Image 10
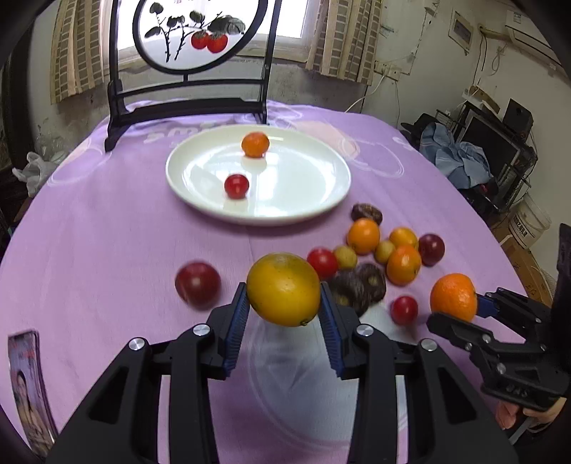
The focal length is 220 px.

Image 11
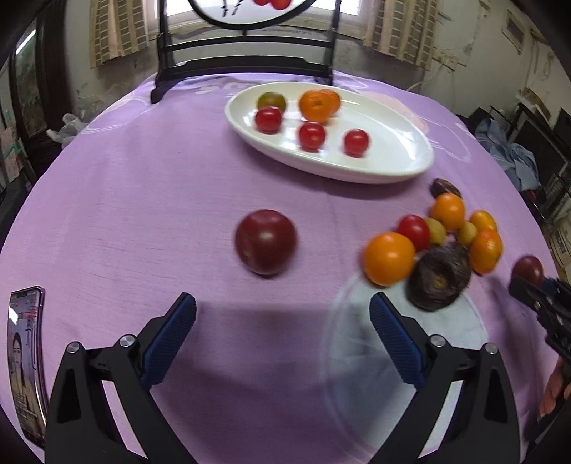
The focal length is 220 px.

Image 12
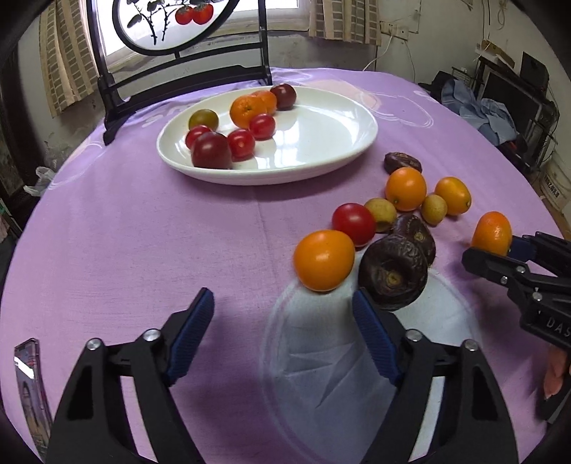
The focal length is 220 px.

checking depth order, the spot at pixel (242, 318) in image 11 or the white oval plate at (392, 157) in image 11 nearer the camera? The spot at pixel (242, 318) in image 11
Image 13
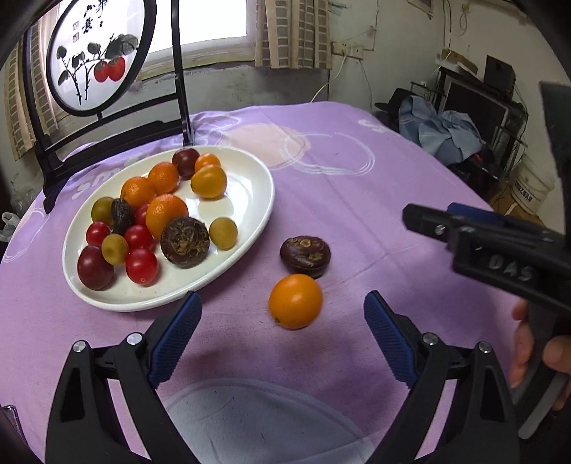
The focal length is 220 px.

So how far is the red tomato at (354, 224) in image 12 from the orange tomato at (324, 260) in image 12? 1.5 inches
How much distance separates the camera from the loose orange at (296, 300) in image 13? 5.4 inches
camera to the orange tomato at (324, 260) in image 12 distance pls 4.6 inches
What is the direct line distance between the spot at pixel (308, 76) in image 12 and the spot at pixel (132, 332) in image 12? 21.4 inches
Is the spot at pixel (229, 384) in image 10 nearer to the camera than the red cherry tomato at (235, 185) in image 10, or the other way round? The spot at pixel (229, 384) in image 10
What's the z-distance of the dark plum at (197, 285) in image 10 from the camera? 6.1 inches
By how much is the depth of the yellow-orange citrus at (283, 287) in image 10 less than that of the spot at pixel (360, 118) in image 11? 7.4 inches
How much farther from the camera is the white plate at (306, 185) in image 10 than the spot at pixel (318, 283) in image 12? 7.2 inches
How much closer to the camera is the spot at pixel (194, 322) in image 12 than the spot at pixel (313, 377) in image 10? 2.5 inches
